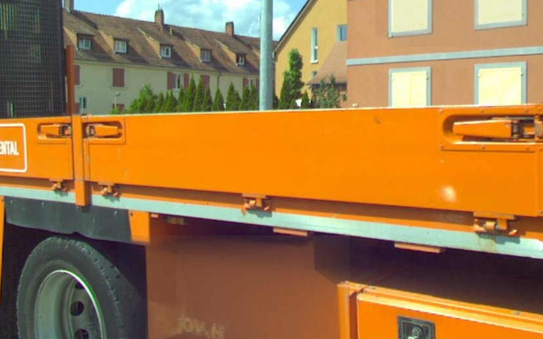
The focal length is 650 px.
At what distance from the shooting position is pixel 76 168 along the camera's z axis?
9.94 ft

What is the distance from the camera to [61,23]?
7.12 m

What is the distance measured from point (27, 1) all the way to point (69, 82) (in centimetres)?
96

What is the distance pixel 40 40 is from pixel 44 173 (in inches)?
166

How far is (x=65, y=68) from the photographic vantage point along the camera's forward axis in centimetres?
706

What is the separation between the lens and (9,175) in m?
3.42

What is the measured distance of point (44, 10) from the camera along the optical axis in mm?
6916

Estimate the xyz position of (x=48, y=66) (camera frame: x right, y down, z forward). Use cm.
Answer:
(-247, -111, 700)

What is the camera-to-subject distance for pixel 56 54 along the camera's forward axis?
7.05 metres

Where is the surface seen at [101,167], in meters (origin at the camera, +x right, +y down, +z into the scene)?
(-0.77, -0.01, 2.89)

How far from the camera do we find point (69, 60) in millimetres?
7126

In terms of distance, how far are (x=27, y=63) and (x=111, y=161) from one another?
179 inches

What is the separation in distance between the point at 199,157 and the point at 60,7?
5.27m

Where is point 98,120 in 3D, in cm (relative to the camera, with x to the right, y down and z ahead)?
(-79, -22, 290)

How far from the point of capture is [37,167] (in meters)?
3.20

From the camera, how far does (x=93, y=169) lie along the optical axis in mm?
2925
